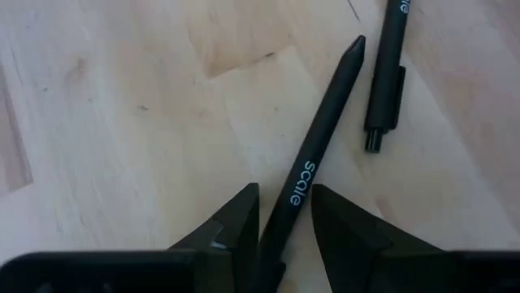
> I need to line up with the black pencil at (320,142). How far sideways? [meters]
0.012 to the right
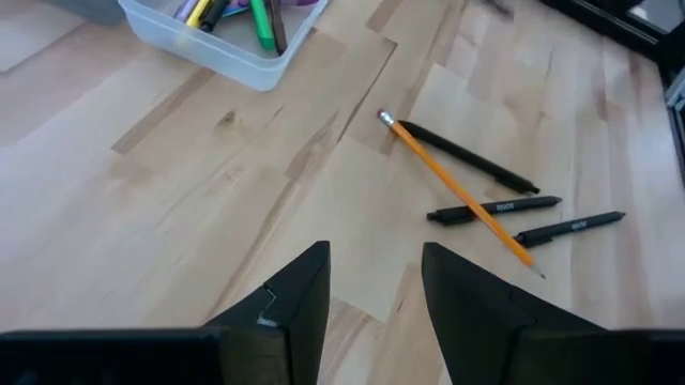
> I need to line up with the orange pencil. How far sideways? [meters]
0.083 to the right
